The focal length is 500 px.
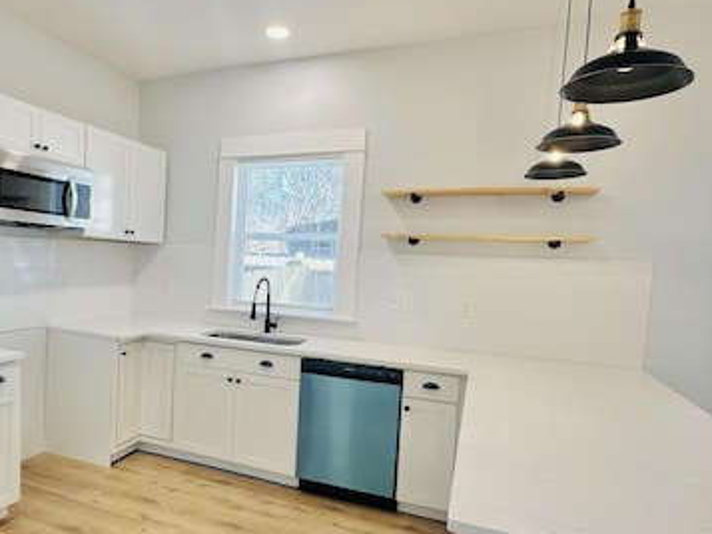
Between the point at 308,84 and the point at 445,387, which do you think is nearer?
the point at 445,387

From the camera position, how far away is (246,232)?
3852 millimetres

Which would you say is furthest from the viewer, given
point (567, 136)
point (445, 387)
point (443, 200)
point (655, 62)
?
point (443, 200)

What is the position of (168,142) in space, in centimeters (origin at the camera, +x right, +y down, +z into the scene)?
(-156, -102, 396)

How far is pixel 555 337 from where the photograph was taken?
330 centimetres

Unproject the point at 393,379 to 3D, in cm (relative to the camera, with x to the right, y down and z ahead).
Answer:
(18, 65, 294)

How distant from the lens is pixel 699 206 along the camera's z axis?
3197 millimetres

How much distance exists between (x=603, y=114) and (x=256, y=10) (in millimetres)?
2103

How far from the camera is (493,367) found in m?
2.96

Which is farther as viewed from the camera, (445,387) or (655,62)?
(445,387)

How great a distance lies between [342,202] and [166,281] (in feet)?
5.22

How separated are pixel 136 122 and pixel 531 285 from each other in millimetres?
3231

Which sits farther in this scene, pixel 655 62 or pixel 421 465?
pixel 421 465

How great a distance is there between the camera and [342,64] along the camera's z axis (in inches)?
144

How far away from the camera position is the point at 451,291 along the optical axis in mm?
3425

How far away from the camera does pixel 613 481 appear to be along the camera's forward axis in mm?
1439

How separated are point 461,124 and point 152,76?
7.98ft

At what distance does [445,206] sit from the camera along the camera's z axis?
3.46m

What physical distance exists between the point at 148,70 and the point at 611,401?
3714 mm

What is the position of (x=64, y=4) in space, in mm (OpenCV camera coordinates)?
(-1727, -1549, 2776)

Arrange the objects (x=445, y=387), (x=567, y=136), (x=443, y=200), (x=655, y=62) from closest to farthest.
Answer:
1. (x=655, y=62)
2. (x=567, y=136)
3. (x=445, y=387)
4. (x=443, y=200)

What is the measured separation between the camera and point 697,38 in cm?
321

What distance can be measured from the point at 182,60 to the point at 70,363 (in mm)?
2346
